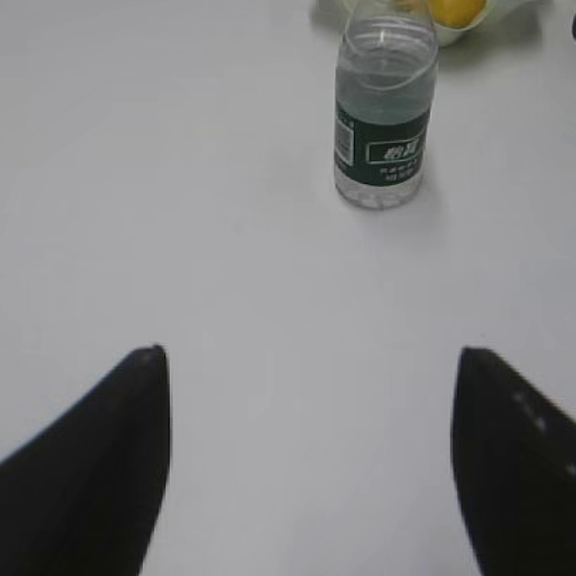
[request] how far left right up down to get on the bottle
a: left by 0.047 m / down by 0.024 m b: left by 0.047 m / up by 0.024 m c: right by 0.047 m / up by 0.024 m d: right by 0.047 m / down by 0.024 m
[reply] c
